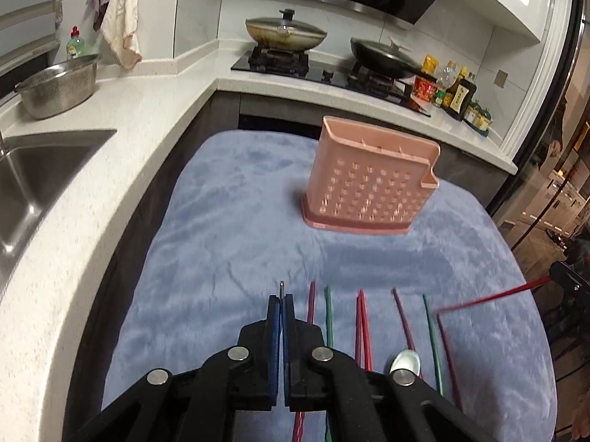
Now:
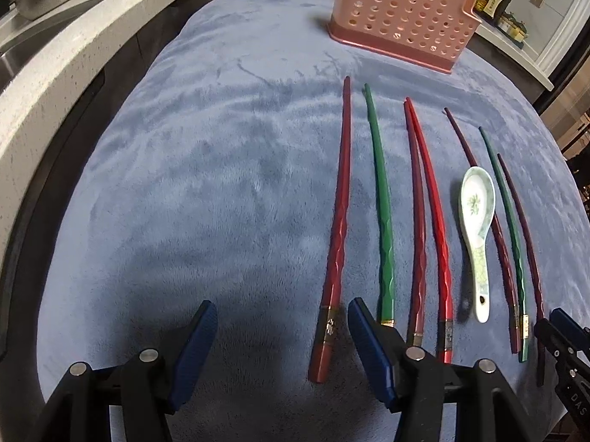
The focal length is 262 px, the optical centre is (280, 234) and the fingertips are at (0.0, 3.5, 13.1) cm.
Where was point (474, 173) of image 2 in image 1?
[403, 355]
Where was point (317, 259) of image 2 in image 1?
[287, 431]
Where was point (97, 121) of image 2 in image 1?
[116, 304]
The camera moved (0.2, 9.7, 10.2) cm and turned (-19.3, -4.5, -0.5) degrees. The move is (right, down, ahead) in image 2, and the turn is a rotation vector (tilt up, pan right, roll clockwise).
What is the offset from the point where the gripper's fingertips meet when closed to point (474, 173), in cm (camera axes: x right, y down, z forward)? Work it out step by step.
Same point in image 1: (403, 355)
Lens distortion: too large to triangulate
Estimated depth ~ 16.0 cm
Right of the camera ~ 15.2 cm
Down from the camera ~ -4.8 cm
Offset = (right, down, depth) - fingertips = (15.2, -4.8, 16.0) - (0.0, 3.5, 13.1) = (15.2, -8.3, 2.9) cm
Between the fingers? no
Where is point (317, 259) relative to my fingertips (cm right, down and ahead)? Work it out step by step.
Same point in image 1: (287, 431)
Lens distortion: too large to triangulate
Estimated depth ~ 13.9 cm
Right of the camera = (x - centre x) * depth / focal length = (317 - 280) * 13.9 / 262 = 2.0 cm
Down from the camera = (y - centre y) * depth / focal length = (259 - 234) * 13.9 / 262 = 1.3 cm
Offset = (right, down, depth) - fingertips = (2.0, 1.3, 13.9) - (0.0, 3.5, 13.1) = (2.0, -2.2, 0.8) cm
Between the fingers? no
